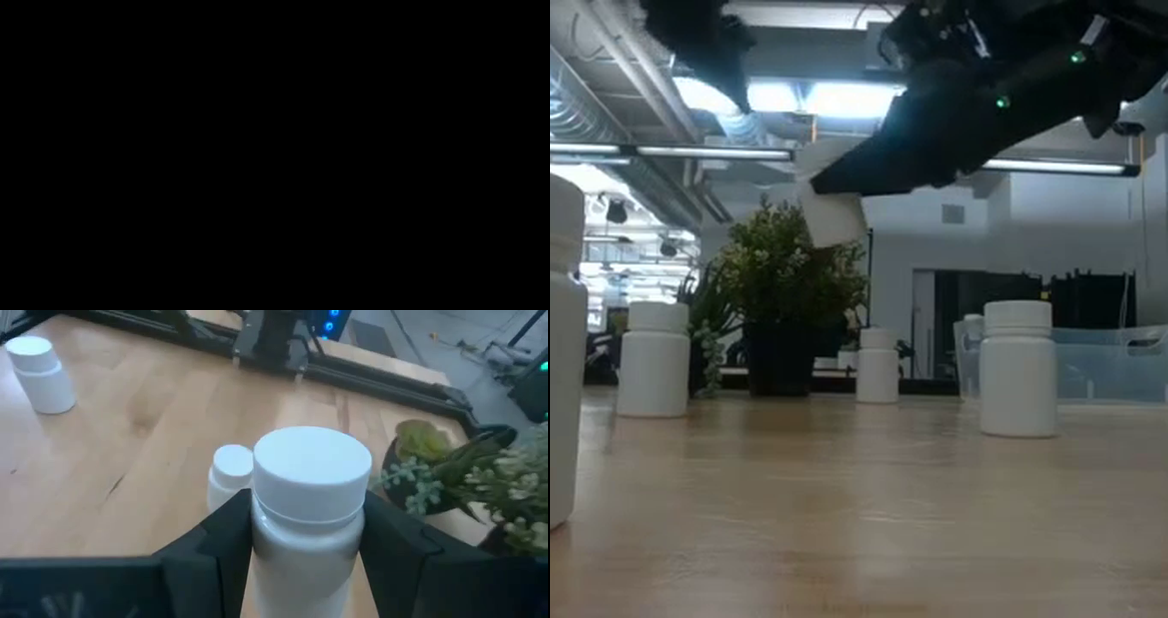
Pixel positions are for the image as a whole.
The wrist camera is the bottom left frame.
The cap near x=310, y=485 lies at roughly 7.5 centimeters from the camera.
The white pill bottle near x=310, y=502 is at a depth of 7.7 centimeters.
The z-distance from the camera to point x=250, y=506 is 9.4 centimeters.
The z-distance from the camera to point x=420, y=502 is 27.2 centimeters.
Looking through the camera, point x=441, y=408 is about 49.0 centimeters away.
